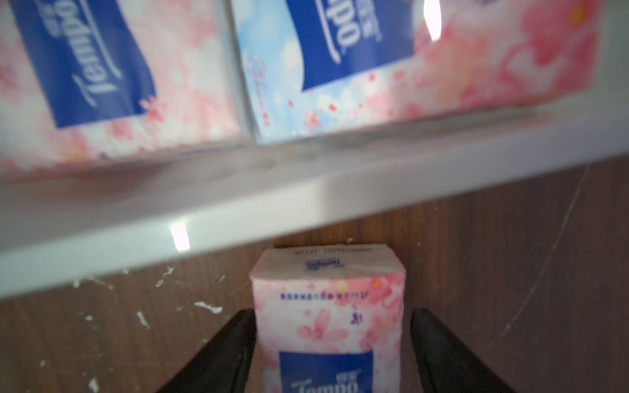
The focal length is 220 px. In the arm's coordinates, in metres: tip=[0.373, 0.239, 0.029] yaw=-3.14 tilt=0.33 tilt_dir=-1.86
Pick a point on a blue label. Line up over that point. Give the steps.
Blue label: pixel (326, 370)
Spot straight below the gripper: (331, 325)
Gap right in the image ≈ -0.005 m
Gap up in the image ≈ -0.001 m
Image right, in the arm's axes = (cos(yaw), sin(yaw)) = (cos(-3.14), sin(-3.14)) = (-1.000, -0.002)
Image up, in the arm's axes = (-sin(yaw), cos(yaw)) = (0.002, -1.000)
Move = gap right · image right + gap up · image up = -0.005 · (-1.000, -0.002) + (-0.001) · (0.002, -1.000) = (0.005, 0.001) m
Goal = tip + move = (0.373, 0.239) + (0.005, 0.001) = (0.378, 0.240) m
Length of the move = √(0.005² + 0.001²) = 0.005 m
Already lined up (within 0.02 m)? 0.005 < 0.02, so yes
